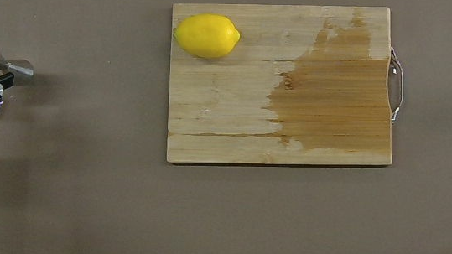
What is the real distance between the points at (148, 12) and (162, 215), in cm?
31.1
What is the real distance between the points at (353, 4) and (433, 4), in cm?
12.8
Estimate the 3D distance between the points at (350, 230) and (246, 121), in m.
0.225
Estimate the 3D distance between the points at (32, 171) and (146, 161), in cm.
16.8
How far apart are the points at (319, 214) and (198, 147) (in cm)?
20.6
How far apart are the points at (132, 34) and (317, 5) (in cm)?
29.0
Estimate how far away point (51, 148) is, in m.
0.858
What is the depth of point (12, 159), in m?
0.853
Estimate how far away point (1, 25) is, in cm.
89.0
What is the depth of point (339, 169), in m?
0.865
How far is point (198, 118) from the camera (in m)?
0.859
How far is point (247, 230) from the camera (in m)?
0.854
